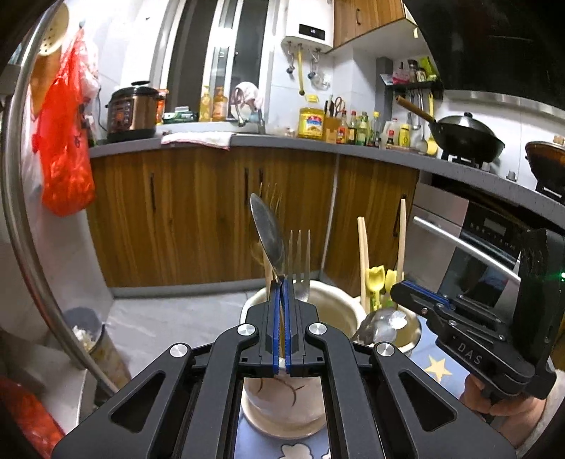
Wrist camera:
Along the viewing direction, how far away is the cream ceramic crock @ column 332, row 311, in inches? Answer: About 6.3 inches.
How distant is the spot at pixel column 326, row 207 from the blue cloth @ column 438, row 367, in inches? Answer: Looks like 36.6 inches.
